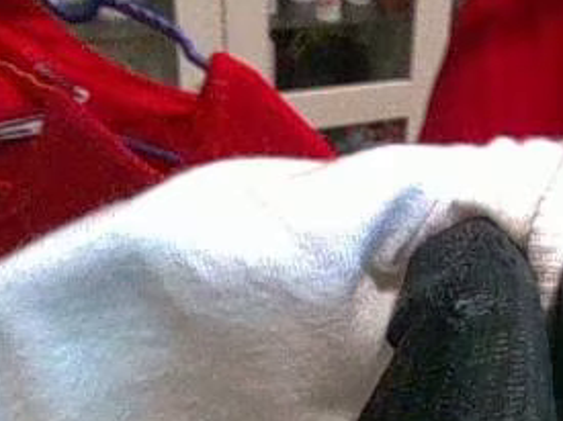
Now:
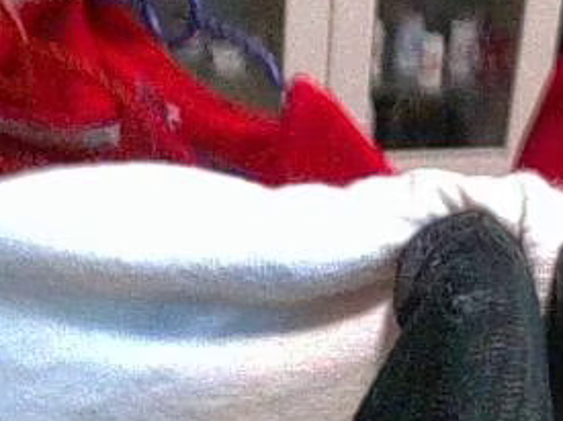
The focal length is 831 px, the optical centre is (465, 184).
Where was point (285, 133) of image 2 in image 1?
[206, 110]
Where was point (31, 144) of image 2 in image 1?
out of view
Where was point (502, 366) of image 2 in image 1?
on the gripper
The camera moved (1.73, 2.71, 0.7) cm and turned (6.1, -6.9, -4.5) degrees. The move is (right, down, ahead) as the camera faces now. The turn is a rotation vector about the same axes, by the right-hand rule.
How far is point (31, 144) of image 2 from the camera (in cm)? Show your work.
Same point in image 1: out of view, so can't triangulate
Depth by eye ≈ 45.3 cm
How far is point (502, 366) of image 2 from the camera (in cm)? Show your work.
Same point in image 1: it moves with the camera, so can't triangulate
Depth by eye ≈ 6.6 cm
